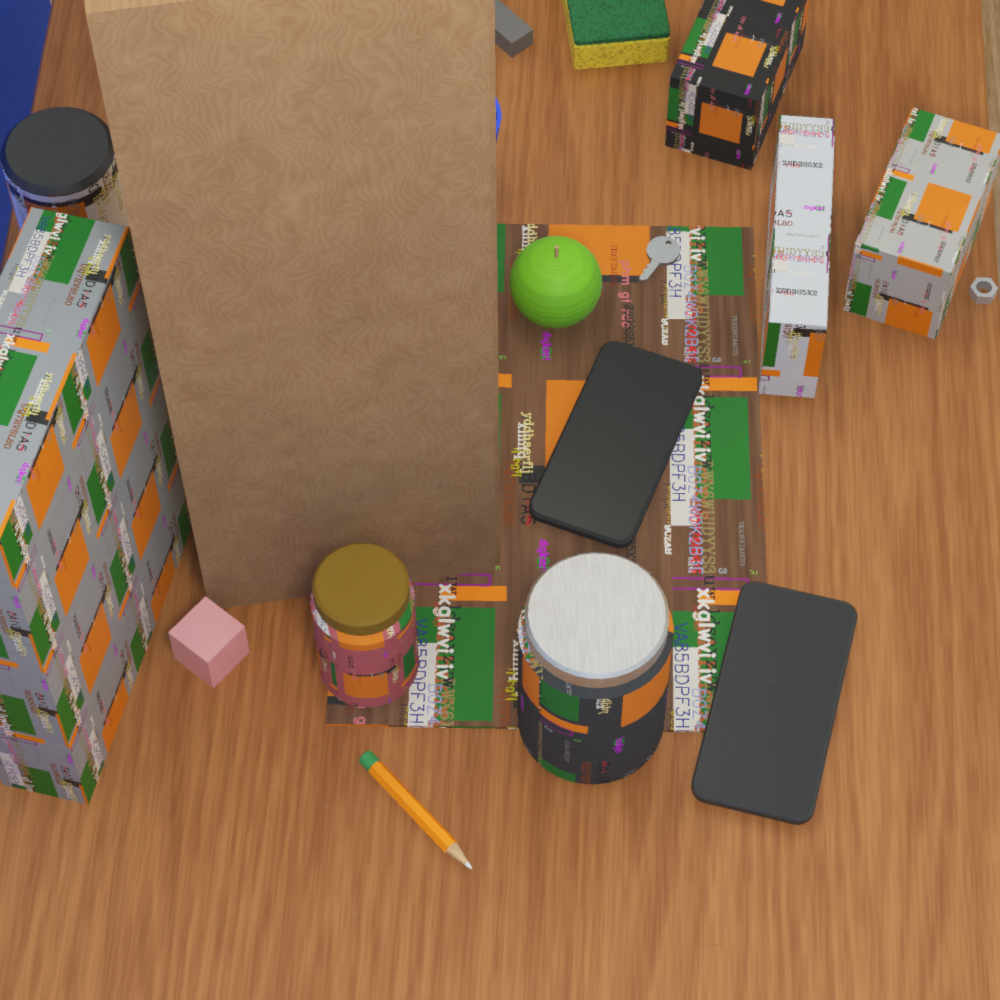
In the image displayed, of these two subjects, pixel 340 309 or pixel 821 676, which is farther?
pixel 821 676

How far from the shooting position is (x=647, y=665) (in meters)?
1.421

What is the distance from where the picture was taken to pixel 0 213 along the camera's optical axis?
2.430 metres

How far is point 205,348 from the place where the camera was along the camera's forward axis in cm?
135.5

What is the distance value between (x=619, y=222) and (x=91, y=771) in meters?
0.534

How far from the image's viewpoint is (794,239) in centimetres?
163.6

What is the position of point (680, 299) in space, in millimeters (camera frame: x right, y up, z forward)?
(121, 134, 1712)

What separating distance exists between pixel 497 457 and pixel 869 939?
35.3 cm

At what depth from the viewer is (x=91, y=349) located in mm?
1339

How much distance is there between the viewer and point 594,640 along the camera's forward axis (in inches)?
55.95

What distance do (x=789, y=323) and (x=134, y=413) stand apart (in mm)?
424

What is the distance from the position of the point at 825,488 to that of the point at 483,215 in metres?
0.425

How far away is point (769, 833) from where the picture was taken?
1.510m

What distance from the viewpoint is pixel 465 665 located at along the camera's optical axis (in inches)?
61.68

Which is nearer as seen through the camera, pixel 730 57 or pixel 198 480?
pixel 198 480

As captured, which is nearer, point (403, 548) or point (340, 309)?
point (340, 309)

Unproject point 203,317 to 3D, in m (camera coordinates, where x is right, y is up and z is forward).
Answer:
(-0.155, 0.095, 1.332)
